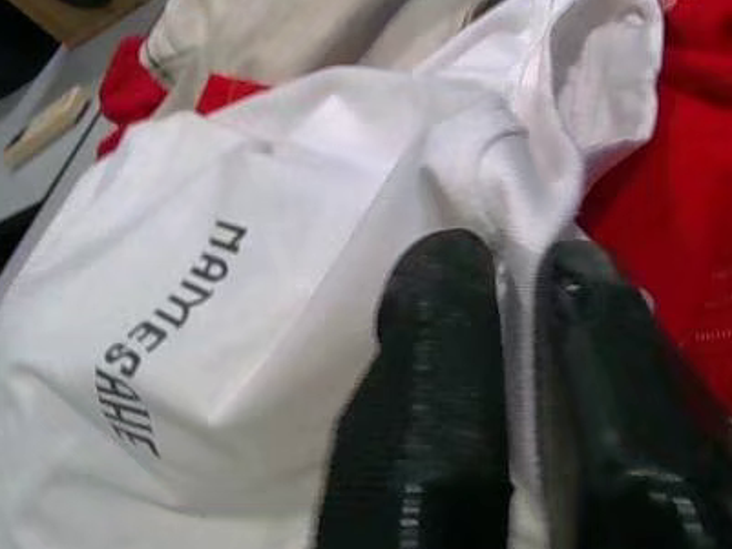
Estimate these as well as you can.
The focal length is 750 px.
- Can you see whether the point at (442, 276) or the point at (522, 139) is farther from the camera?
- the point at (522, 139)
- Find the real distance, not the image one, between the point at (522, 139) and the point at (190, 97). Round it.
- ~13 inches
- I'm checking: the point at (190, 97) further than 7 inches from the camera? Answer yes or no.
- yes
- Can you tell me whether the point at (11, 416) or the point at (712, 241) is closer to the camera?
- the point at (712, 241)
